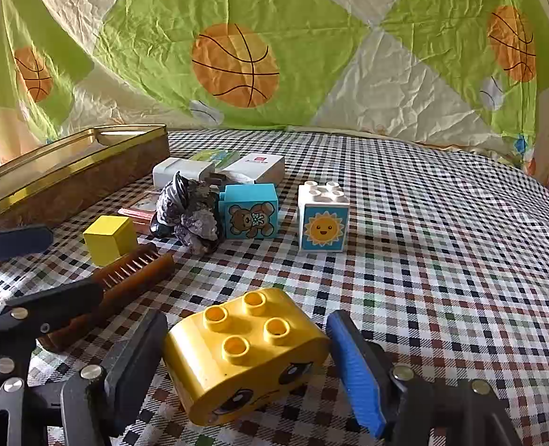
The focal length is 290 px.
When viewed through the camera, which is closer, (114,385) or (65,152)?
(114,385)

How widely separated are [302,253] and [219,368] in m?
0.126

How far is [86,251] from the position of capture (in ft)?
0.631

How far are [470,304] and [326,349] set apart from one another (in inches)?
4.80

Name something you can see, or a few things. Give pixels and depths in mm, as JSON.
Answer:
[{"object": "yellow studded block", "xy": [247, 352], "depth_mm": 84}]

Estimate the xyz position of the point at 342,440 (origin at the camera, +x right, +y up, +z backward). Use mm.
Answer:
(30, -86, -90)

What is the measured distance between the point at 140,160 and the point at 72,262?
178mm

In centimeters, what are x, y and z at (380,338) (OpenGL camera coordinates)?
(5.6, -5.9, -13.5)

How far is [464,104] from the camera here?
0.419m

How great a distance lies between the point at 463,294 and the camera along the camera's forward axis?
16.3cm

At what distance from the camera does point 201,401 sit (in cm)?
7.7

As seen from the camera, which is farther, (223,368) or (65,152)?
(65,152)

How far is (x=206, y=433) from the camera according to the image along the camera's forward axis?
9.1cm

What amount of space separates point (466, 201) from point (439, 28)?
32.8 centimetres

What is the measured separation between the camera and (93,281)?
0.116m

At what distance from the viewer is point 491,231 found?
0.236m

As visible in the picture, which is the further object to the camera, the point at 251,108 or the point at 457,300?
the point at 251,108

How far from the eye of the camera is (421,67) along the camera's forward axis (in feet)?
1.332
